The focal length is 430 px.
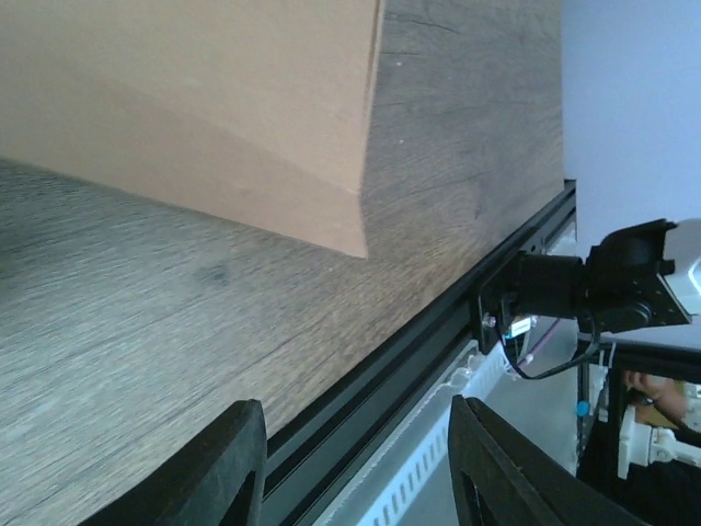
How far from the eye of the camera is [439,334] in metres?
0.342

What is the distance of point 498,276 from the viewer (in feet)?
1.335

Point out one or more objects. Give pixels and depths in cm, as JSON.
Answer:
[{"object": "box", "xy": [196, 99], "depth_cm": 16.9}]

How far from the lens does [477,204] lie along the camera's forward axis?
0.388m

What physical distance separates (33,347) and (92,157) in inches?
2.50

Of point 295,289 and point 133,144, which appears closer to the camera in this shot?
point 133,144

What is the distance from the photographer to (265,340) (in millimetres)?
205

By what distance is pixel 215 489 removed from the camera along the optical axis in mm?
65

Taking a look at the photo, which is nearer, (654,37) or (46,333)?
(46,333)

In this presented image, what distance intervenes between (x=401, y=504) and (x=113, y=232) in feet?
0.890

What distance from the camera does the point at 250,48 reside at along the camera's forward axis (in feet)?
0.615

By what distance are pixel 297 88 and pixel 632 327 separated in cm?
32.8

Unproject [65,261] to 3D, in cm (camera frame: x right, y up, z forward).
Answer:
(-9.3, 0.2, 13.7)

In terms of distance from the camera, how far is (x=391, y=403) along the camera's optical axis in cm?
29.1

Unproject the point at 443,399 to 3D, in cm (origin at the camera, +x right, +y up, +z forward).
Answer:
(7.2, -10.8, 34.8)

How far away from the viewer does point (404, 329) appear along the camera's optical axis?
30.6 centimetres

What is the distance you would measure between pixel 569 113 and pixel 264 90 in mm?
597

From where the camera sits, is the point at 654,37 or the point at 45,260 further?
the point at 654,37
